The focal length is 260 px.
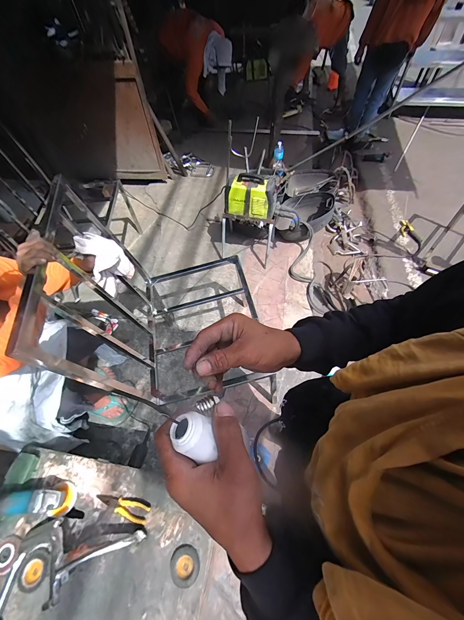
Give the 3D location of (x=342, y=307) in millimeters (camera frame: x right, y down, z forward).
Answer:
(734, -21, 1686)

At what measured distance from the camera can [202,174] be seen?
2.257m

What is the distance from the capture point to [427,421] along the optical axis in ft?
0.541

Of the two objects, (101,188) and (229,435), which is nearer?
(229,435)

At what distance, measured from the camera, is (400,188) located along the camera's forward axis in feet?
6.902

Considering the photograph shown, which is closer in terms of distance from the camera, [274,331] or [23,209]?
[274,331]

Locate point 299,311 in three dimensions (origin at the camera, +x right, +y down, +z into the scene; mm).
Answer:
(411, 9, 1556)

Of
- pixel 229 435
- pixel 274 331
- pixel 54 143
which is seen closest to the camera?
pixel 229 435

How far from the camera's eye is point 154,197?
83.22 inches

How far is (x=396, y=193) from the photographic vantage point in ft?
6.863

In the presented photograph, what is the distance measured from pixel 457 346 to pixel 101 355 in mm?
1506

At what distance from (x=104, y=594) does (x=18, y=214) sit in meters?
1.719

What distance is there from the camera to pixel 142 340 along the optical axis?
158.7 centimetres

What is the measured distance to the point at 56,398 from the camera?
926mm

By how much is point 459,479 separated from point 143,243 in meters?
2.014

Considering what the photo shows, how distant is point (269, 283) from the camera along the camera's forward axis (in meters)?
1.697

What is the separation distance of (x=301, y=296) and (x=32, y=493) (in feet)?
4.900

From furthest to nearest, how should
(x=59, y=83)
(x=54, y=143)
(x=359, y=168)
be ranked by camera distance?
(x=359, y=168) → (x=54, y=143) → (x=59, y=83)

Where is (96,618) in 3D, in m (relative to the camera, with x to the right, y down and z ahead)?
(-0.359, 0.817, 0.682)

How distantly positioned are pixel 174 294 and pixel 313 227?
1.011 metres

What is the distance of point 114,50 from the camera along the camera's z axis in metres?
1.398

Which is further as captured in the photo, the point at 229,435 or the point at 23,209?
the point at 23,209

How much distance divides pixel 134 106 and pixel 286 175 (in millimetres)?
1145
